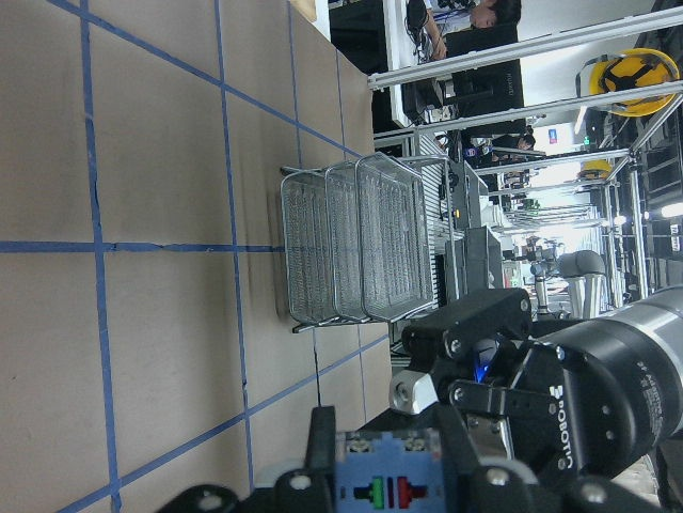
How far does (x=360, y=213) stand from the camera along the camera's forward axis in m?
0.787

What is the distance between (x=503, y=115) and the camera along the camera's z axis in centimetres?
186.7

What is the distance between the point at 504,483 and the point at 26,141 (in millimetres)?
477

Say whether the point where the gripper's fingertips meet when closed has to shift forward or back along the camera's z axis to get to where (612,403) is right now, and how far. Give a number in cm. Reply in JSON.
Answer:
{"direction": "forward", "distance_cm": 6.1}

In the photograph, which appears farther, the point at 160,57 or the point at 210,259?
the point at 210,259

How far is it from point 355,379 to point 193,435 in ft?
1.838

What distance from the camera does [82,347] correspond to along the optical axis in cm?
47.3

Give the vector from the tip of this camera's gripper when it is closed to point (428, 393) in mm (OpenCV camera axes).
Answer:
(21, -3, 40)

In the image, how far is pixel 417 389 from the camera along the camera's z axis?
0.197 meters

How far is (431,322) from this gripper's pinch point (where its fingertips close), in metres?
0.070

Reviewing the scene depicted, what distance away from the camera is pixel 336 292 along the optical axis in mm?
812

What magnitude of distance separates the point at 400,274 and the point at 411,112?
1.186m

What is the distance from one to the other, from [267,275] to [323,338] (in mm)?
240

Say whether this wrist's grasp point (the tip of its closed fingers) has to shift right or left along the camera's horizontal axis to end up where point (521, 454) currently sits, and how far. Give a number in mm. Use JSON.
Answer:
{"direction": "right", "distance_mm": 65}

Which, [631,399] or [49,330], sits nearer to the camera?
[631,399]

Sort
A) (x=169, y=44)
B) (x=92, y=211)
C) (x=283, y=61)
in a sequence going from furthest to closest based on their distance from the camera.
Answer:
1. (x=283, y=61)
2. (x=169, y=44)
3. (x=92, y=211)

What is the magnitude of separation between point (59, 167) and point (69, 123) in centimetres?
4.7

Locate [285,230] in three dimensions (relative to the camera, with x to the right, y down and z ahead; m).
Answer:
(-0.099, -0.047, 0.831)

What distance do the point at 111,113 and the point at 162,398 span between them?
1.041 feet

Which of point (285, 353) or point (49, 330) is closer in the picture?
point (49, 330)

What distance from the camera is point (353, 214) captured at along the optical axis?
0.823 meters

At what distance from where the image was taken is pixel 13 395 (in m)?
0.408

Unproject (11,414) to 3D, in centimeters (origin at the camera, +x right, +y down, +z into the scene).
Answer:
(-27.4, 12.8, 40.5)

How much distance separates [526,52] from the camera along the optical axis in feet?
3.953

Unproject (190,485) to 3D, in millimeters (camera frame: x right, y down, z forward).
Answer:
(-185, 274, 596)

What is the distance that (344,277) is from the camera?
827mm

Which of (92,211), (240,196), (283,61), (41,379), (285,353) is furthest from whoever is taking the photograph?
(283,61)
